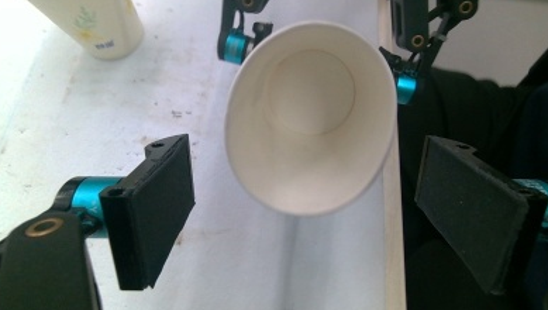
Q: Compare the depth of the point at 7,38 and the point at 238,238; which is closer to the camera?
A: the point at 238,238
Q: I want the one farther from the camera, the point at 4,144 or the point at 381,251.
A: the point at 4,144
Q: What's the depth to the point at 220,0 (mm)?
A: 287 mm
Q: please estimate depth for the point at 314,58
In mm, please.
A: 131 mm
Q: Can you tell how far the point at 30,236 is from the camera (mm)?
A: 57 mm
